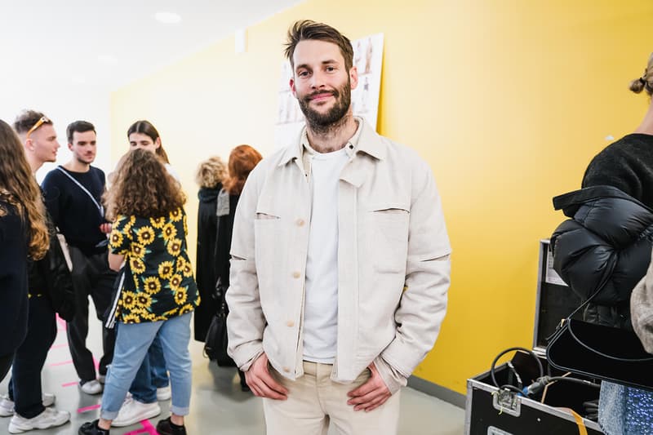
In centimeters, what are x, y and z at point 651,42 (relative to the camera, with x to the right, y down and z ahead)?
(143, -77, 203)

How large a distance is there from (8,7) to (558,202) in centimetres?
503

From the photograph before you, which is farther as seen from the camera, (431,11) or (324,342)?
(431,11)

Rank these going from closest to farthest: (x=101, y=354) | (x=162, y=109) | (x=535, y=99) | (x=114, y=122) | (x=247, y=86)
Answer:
(x=535, y=99)
(x=101, y=354)
(x=247, y=86)
(x=162, y=109)
(x=114, y=122)

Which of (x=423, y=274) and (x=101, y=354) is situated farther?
(x=101, y=354)

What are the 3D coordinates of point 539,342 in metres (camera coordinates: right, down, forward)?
(0.99, 0.58, 2.15)

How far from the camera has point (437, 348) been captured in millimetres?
2986

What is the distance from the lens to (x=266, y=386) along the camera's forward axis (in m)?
1.25

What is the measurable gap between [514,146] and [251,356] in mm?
1910

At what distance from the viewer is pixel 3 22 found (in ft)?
15.2

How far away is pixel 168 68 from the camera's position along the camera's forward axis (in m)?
6.14

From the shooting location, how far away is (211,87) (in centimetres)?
518

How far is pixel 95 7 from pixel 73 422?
349 cm

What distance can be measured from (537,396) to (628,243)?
1.19 metres

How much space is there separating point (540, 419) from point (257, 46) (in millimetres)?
3848

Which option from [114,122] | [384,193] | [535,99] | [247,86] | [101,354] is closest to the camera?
[384,193]

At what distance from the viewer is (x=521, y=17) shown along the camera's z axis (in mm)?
2459

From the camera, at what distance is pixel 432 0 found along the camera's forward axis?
286cm

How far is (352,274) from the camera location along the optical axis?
3.86ft

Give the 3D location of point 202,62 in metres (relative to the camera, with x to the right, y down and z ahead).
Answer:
(-1.44, -1.80, 5.35)

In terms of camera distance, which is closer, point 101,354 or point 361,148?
point 361,148

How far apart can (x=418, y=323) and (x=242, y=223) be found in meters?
0.58

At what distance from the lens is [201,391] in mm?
3004
